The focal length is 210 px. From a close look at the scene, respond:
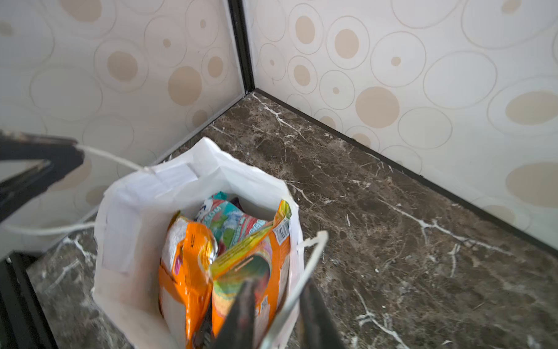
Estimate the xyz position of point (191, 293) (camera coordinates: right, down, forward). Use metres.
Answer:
(-0.080, 0.100, 0.188)

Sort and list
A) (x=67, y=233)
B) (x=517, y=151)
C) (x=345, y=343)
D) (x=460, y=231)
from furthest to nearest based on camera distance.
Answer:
(x=67, y=233), (x=460, y=231), (x=517, y=151), (x=345, y=343)

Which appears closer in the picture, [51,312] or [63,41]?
[63,41]

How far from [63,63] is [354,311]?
67.8cm

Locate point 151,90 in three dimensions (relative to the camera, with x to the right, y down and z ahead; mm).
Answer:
(-322, -198, 513)

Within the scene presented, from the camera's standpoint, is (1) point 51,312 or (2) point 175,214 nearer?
(2) point 175,214

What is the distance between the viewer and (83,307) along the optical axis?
0.395 meters

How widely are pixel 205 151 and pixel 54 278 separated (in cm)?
46.4

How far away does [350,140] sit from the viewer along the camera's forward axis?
0.601 meters

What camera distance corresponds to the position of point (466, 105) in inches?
15.34

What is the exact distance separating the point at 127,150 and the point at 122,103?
0.394 ft

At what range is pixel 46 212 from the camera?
467 mm

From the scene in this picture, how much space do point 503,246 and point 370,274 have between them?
0.920 ft

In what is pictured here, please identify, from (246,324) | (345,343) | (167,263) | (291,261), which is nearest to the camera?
(246,324)

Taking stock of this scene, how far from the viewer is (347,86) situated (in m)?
0.523

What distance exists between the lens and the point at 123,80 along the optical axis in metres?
0.456

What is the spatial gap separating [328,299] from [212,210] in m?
0.275

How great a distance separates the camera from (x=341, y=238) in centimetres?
44.5

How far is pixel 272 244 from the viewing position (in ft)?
0.566

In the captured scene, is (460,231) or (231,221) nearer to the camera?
(231,221)

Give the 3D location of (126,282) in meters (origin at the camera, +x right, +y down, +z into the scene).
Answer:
(-0.154, 0.102, 0.208)

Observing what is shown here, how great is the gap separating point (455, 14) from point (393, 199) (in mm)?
334

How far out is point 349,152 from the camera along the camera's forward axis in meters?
0.563
